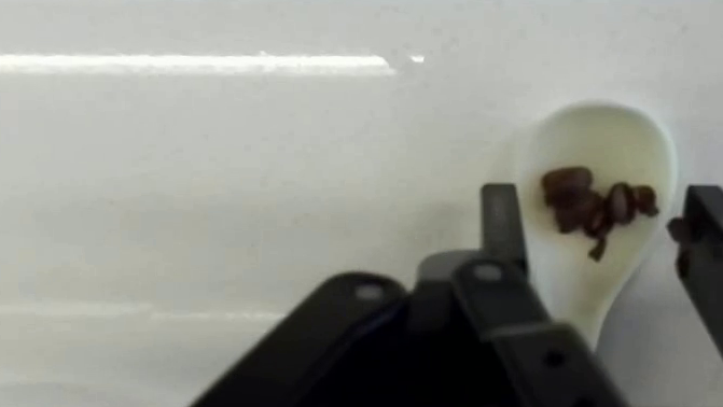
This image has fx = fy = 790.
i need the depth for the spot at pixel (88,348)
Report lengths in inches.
It's 8.7 in away.
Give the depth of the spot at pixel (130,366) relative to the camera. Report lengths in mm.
It's about 222 mm away.
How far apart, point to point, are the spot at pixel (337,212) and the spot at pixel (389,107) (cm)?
It comes to 3.0 cm.
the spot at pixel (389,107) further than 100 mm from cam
Yes
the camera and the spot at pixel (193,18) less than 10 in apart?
Yes
